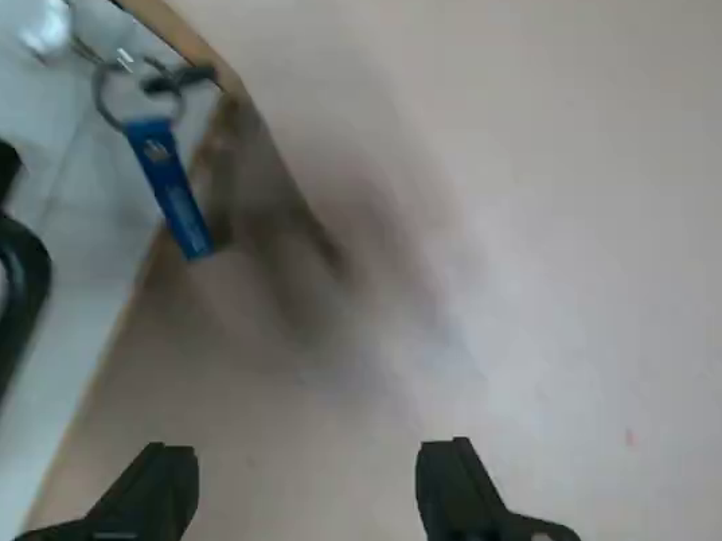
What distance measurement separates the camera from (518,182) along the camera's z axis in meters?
0.291

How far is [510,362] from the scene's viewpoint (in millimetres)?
299

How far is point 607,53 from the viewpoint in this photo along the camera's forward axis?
0.283 metres

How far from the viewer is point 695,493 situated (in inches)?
11.69

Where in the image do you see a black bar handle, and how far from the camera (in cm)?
(4,330), 14.7 cm

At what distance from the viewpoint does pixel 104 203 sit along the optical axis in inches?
8.85

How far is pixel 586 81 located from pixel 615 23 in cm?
3.2

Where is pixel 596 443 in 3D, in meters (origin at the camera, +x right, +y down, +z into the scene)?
(0.135, 0.100, 0.299)

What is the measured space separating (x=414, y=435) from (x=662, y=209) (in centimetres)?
18.6

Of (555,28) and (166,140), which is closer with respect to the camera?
(166,140)

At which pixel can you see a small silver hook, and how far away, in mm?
(54, 30), 146 mm

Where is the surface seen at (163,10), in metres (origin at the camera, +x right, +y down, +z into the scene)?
(-0.075, -0.099, 0.197)

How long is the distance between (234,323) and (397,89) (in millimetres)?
164

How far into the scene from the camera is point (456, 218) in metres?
0.295

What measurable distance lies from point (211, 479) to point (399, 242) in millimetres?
188

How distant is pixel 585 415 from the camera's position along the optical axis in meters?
0.298

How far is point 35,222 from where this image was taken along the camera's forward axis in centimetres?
18.6

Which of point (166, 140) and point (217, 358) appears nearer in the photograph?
point (166, 140)

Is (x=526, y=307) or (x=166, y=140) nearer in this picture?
(x=166, y=140)
